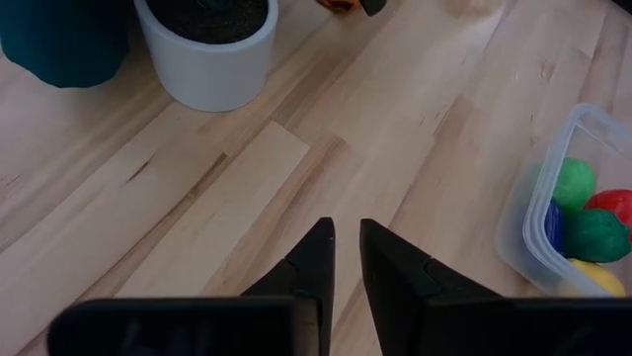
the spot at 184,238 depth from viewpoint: 230 millimeters
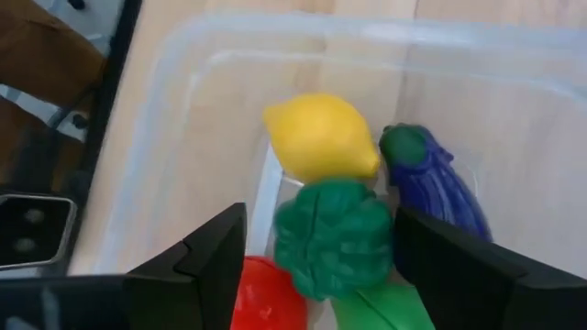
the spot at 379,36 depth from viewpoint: 167 millimeters
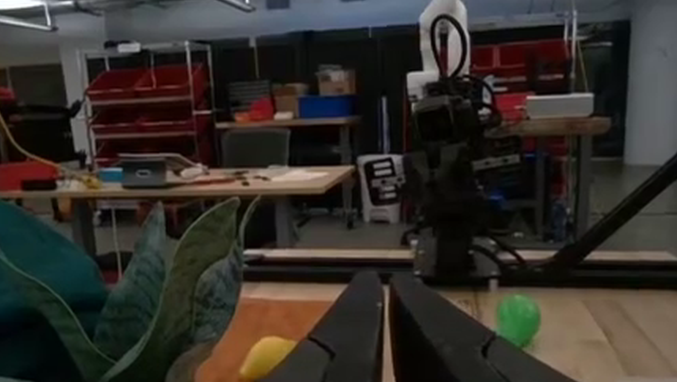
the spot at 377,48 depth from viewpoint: 4878 millimeters
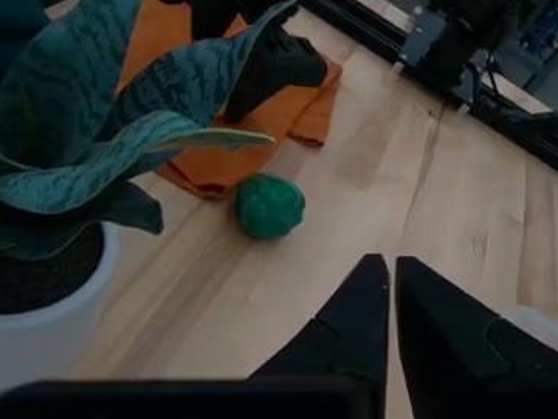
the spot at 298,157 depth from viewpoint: 479 millimeters
